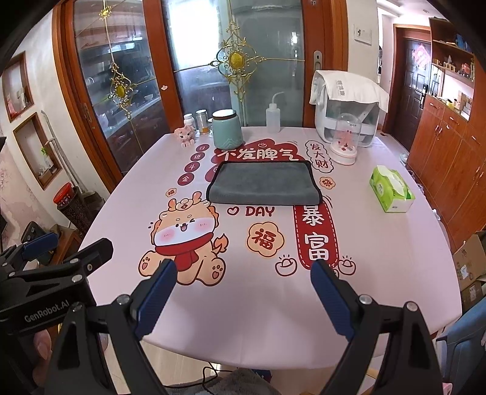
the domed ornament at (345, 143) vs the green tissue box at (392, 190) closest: green tissue box
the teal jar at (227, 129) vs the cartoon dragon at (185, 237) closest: cartoon dragon
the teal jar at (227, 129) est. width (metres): 0.106
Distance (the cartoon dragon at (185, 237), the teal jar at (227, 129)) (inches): 15.9
